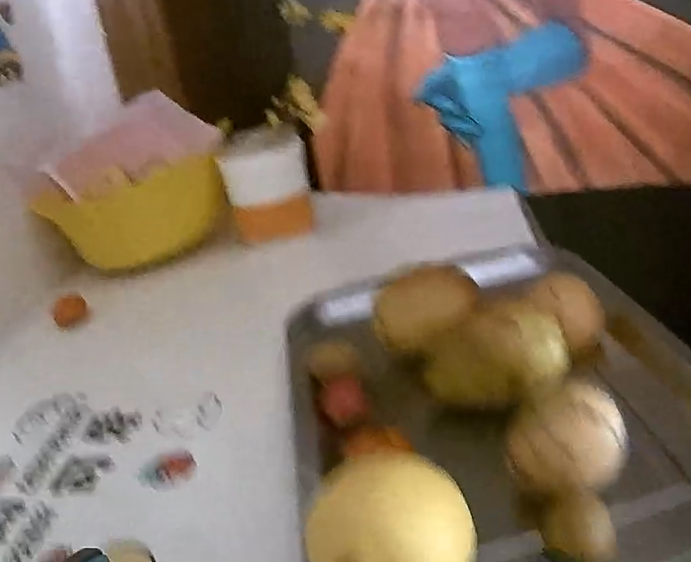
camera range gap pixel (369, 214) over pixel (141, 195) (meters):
0.091
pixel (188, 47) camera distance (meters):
0.753
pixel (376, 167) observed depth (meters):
0.947
